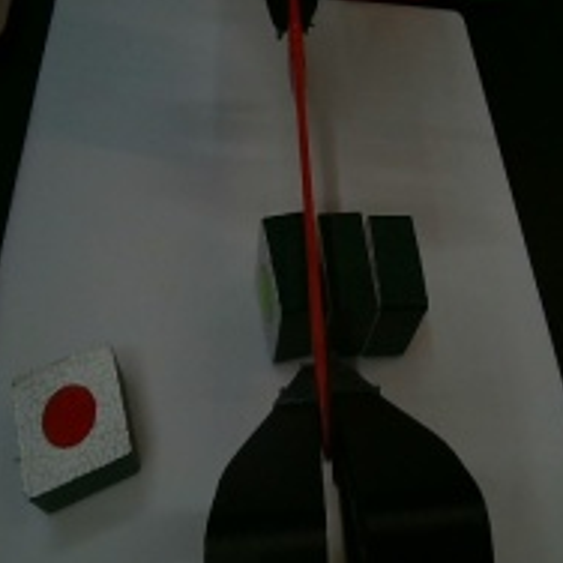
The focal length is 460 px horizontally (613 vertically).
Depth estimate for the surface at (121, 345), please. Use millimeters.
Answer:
Somewhere near 189 millimeters.
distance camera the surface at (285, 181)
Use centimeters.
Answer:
About 23.2 centimeters from the camera.
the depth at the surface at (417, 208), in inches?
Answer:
The camera is 9.0 inches from the surface at (417, 208).
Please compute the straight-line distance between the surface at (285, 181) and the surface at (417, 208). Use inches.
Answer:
Approximately 2.6 inches.
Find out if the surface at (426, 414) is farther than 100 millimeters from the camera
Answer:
yes
